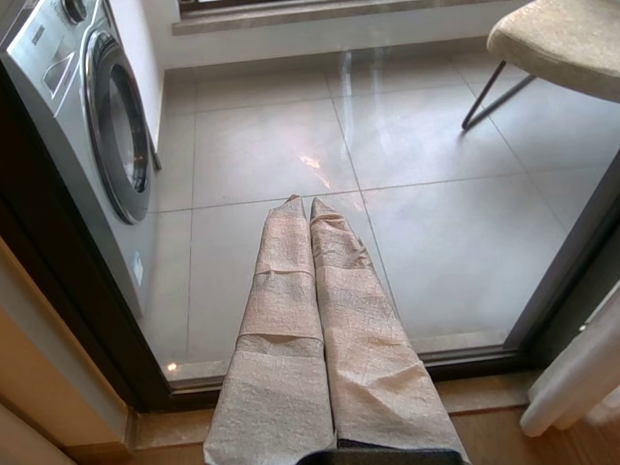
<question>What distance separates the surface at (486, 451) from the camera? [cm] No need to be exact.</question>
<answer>113 centimetres</answer>
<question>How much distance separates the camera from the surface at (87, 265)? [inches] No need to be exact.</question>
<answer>29 inches</answer>
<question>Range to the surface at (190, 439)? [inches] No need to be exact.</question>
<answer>44 inches</answer>
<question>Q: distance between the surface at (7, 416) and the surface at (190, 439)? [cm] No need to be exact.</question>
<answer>43 centimetres</answer>
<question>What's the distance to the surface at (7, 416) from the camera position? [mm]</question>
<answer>804 millimetres</answer>
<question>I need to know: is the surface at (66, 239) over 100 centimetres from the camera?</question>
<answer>no</answer>
